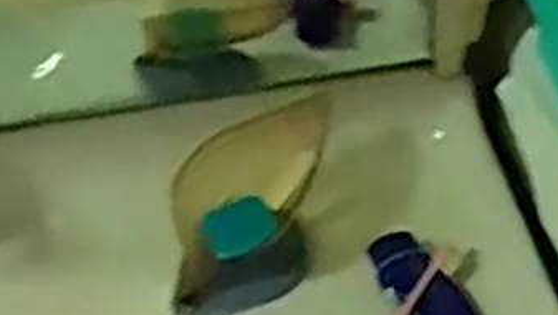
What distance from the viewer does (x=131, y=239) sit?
0.906m

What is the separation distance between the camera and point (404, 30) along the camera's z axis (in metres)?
1.044

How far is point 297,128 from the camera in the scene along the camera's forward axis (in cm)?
83.4

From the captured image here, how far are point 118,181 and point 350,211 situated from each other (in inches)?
7.28

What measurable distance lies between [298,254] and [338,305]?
0.058 m

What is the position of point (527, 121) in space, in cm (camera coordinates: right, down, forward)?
(10.9, -1.6, 47.6)

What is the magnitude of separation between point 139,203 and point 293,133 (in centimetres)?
14.6

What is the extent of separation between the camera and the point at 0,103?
1.157 m

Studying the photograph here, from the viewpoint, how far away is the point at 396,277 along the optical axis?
31.38 inches

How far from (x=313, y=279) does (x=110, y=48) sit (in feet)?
1.465

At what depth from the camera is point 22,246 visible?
2.940 feet

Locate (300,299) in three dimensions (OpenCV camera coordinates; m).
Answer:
(0.016, 0.106, 0.818)

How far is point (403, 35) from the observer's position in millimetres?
1045

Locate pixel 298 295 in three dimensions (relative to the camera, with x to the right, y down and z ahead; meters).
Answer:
(0.015, 0.104, 0.822)

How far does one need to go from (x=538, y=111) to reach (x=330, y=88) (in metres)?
0.391

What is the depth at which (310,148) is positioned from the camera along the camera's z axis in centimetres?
84.5

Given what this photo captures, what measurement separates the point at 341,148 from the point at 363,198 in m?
0.049

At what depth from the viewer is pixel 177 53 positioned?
0.970 metres
